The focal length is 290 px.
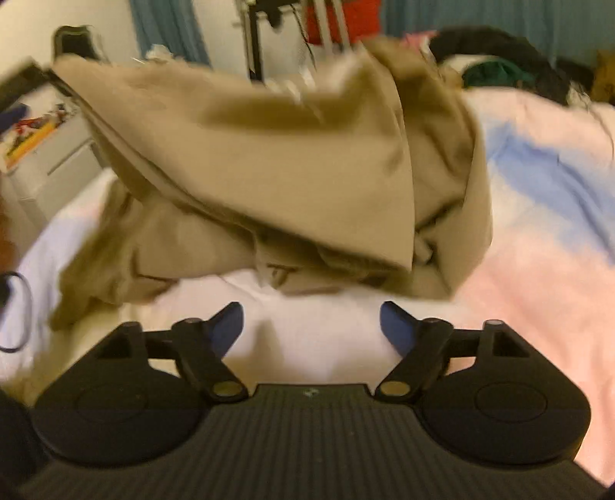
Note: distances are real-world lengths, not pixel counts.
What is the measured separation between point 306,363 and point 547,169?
0.339 meters

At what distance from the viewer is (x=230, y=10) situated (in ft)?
4.065

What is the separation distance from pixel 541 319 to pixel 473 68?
993 millimetres

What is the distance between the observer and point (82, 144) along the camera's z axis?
885 millimetres

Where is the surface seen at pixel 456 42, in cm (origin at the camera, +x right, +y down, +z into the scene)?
(51.6, -71.4, 74.9)

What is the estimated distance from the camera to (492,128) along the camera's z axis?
311 millimetres

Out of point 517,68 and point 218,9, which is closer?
point 517,68

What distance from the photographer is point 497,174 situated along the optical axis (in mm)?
259

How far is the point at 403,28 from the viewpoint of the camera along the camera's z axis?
1053 millimetres

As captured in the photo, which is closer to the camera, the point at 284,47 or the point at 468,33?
the point at 468,33

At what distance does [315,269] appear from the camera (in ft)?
0.600

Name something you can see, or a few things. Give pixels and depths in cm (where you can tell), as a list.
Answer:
- bed [538, 250]: 18.9 cm
- tan garment [268, 173]

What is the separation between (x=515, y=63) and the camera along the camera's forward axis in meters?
0.698

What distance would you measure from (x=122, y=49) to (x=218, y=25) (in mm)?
671

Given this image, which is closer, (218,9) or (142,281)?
(142,281)

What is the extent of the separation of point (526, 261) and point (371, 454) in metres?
0.220

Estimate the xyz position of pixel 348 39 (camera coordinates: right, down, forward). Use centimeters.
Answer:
(14.2, -79.4, 91.6)

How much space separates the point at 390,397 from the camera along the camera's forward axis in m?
0.055
